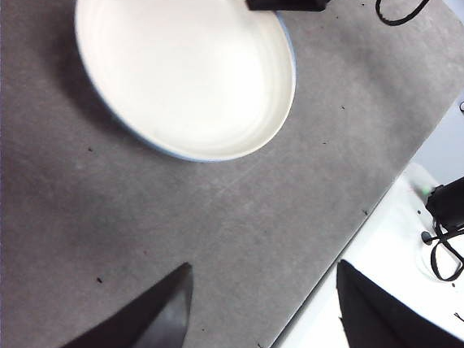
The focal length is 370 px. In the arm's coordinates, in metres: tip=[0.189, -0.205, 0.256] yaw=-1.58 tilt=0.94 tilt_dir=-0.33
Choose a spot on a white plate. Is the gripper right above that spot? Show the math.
White plate: at (193, 69)
Where the gripper would land: (157, 346)
Gap right in the picture: about -0.009 m, after correcting for the viewing angle (in raw pixels, the point is right of the landing spot)
Gap up in the picture: about 0.258 m
Picture right, in the arm's axes = (cos(yaw), sin(yaw)) = (cos(-1.58), sin(-1.58)) = (-0.009, -1.000)
Picture up, in the arm's axes = (-sin(yaw), cos(yaw)) = (1.000, -0.009)
Move = gap right * picture right + gap up * picture up = -0.009 * (-0.009, -1.000) + 0.258 * (1.000, -0.009) = (0.258, 0.007) m
Goal = tip + move = (0.189, -0.205) + (0.258, 0.007) = (0.447, -0.198) m
Length of the move = sqrt(0.258^2 + 0.007^2) = 0.258 m
Lined up (within 0.02 m)? 0.258 >= 0.02, so no
